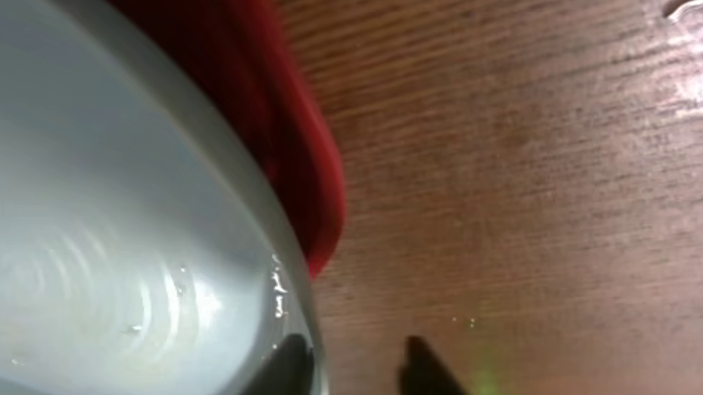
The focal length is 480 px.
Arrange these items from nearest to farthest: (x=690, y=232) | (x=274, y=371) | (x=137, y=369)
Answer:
(x=274, y=371) < (x=690, y=232) < (x=137, y=369)

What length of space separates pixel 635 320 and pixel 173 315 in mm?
125

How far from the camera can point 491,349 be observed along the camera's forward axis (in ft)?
0.51

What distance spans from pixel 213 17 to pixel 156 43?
0.042 feet

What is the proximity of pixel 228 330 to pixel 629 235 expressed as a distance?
0.326ft

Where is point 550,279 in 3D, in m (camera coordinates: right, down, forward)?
(0.052, 0.021, 0.126)

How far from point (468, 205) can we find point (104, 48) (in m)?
0.08

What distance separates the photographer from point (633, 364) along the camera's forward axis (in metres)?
0.15

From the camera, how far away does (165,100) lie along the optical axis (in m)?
0.09

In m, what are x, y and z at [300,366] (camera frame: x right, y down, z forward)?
(-0.009, 0.029, 0.083)

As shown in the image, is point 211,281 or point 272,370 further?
point 211,281

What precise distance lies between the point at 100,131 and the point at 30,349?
3.53 inches

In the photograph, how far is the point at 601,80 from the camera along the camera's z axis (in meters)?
0.09

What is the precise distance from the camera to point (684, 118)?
89 mm

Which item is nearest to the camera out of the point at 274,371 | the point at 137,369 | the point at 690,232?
the point at 274,371

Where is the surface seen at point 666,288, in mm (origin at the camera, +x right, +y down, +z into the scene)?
(81, 23, 124)

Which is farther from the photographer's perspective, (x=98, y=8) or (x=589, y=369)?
(x=589, y=369)

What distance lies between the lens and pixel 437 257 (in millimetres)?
125

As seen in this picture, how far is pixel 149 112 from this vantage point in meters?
0.09

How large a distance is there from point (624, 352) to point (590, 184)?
0.07m

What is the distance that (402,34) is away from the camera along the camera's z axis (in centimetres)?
8.4

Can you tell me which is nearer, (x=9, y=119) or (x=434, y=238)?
(x=9, y=119)

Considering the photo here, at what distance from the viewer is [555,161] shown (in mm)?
99
